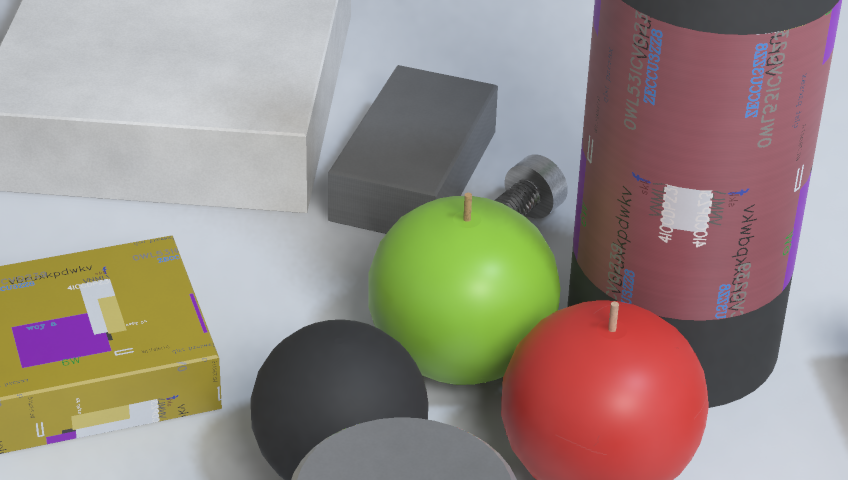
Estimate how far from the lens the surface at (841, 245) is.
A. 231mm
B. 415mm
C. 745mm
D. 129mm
C
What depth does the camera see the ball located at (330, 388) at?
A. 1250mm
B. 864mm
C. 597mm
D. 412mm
C
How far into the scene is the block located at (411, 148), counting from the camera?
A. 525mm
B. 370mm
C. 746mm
C
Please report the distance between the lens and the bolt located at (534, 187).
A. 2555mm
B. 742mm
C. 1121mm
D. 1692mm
B
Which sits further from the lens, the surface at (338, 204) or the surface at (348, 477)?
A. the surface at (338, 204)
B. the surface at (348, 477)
A
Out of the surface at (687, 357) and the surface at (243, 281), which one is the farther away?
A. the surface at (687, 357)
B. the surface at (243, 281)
B
